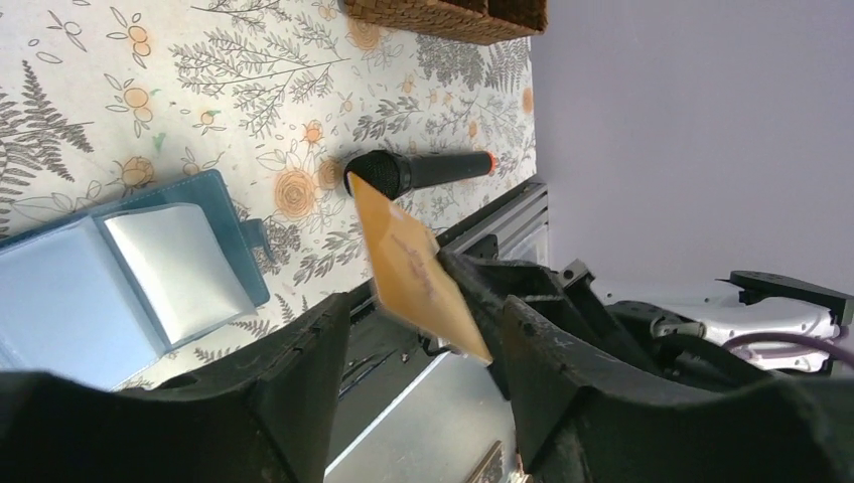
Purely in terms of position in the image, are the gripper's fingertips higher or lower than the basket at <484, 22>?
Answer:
lower
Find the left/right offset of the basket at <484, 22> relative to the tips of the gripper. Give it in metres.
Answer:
right 0.055
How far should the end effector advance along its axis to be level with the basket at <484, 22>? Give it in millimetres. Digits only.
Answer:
348
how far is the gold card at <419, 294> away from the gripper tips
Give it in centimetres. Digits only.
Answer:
0.6
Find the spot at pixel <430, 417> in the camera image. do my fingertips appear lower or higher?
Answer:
higher
